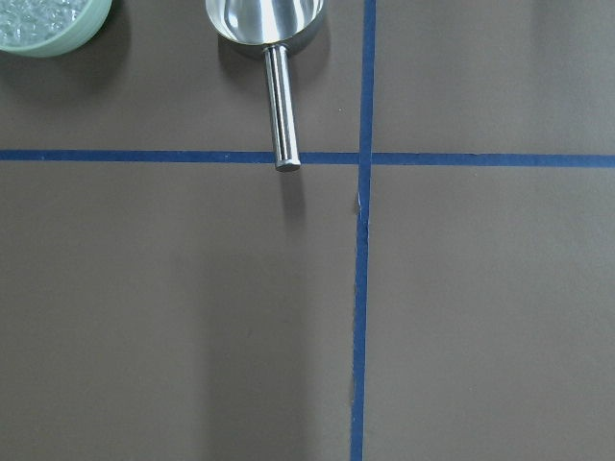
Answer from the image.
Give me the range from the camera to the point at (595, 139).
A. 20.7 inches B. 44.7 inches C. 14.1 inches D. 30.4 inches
C.

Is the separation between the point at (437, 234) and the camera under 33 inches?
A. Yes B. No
A.

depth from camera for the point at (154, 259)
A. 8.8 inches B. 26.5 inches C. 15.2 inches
C.

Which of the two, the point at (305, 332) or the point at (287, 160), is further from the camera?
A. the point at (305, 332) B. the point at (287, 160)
A.

